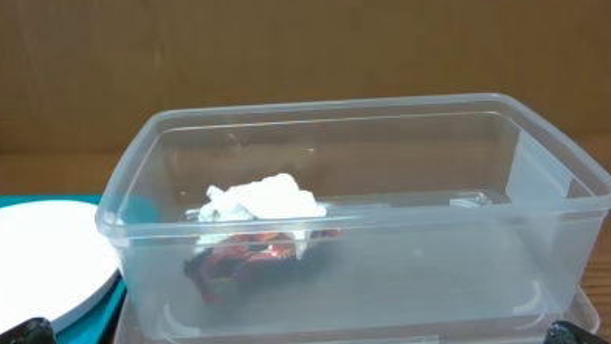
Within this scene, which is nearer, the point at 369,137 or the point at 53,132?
the point at 369,137

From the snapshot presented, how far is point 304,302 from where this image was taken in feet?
1.04

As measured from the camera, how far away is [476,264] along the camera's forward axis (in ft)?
1.01

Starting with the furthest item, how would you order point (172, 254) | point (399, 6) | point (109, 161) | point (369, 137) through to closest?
point (109, 161) > point (399, 6) > point (369, 137) > point (172, 254)

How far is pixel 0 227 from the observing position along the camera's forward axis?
1.444 feet

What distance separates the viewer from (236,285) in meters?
0.31

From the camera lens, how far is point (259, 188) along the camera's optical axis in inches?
17.15

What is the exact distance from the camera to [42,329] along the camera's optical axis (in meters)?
0.09

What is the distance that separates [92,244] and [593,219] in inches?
14.73

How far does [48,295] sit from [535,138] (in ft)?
1.28

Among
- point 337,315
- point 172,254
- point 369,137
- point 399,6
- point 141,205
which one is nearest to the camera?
point 172,254

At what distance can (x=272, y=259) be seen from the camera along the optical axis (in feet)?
0.97

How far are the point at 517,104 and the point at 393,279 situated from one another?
0.20m

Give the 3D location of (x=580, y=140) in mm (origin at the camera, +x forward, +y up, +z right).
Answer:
(608, 38, 331)

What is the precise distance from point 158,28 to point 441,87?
1.102ft

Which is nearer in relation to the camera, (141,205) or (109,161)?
(141,205)

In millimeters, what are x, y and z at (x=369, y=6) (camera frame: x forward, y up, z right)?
(556, 183, 71)

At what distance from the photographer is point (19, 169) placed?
23.12 inches

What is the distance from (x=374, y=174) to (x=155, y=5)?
1.008ft

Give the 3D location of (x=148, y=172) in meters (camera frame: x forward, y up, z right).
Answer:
(0.380, 0.000, -0.120)

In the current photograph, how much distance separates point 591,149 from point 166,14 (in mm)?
507

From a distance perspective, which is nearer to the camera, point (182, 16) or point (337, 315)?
point (337, 315)

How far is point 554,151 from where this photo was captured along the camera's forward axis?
0.36m
